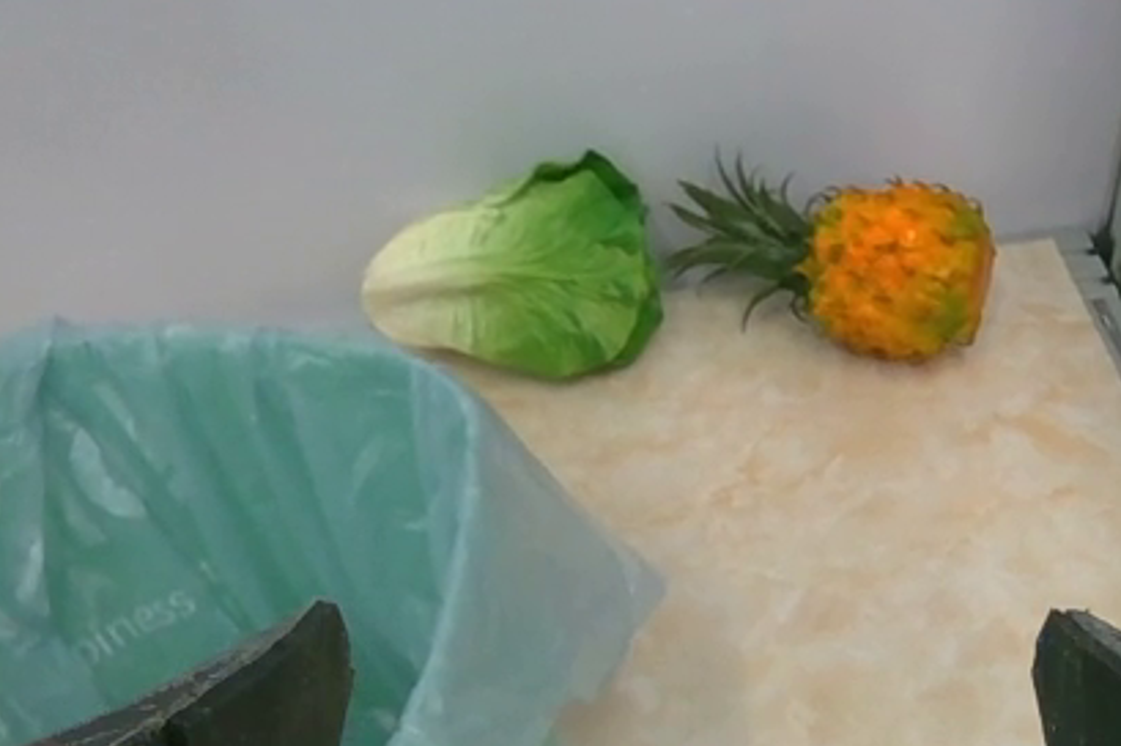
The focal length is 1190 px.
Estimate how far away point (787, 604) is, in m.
0.61
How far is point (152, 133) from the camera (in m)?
0.67
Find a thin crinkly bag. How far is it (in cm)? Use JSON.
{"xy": [31, 533], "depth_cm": 38.5}
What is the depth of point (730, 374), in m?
0.72
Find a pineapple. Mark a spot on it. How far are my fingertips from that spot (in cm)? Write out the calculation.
Where the fingertips would meet: pixel (689, 635), depth: about 14.9 cm
Pineapple: pixel (878, 256), depth: about 64.9 cm
Ahead = object depth - fingertip depth = 64.9 - 14.9 = 50.0 cm
Right of the fingertips: about 9.0 cm
Down from the fingertips: about -13.8 cm
Straight-line distance = sqrt(ahead^2 + right^2 + down^2) = sqrt(50.0^2 + 9.0^2 + (-13.8)^2) = 52.6 cm
